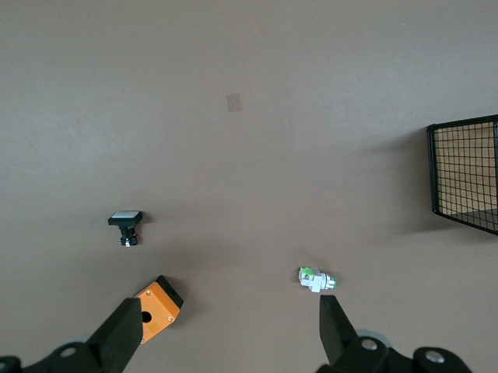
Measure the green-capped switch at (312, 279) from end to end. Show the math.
Real span ≈ 6.8 cm
Opposite edges: (298, 274), (333, 288)
Span in the image = √((333 − 298)² + (288 − 274)²) = 38 px
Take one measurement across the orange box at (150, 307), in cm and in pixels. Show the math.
Real span ≈ 7.2 cm
Opposite edges: (139, 293), (166, 326)
Span in the image = √((166 − 139)² + (326 − 293)²) = 43 px
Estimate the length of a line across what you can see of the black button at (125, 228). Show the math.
Real span ≈ 6.2 cm
Opposite edges: (125, 211), (125, 245)
Span in the image = 245 − 211 = 34 px
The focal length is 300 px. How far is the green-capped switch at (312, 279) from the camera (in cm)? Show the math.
Distance from the camera = focal length × real span / span in the image = 300 × 6.8 / 38 = 53.7 cm
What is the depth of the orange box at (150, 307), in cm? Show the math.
Distance from the camera = focal length × real span / span in the image = 300 × 7.2 / 43 = 50.2 cm
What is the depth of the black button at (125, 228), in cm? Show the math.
Distance from the camera = focal length × real span / span in the image = 300 × 6.2 / 34 = 54.7 cm
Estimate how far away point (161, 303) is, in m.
0.50
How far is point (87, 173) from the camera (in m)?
0.54
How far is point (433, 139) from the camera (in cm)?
51.1
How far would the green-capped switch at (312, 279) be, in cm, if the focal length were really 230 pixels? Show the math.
Distance from the camera = focal length × real span / span in the image = 230 × 6.8 / 38 = 41.2 cm
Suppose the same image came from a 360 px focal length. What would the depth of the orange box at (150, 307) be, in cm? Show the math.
Distance from the camera = focal length × real span / span in the image = 360 × 7.2 / 43 = 60.3 cm
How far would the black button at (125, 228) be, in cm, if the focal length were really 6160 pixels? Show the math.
Distance from the camera = focal length × real span / span in the image = 6160 × 6.2 / 34 = 1123.3 cm
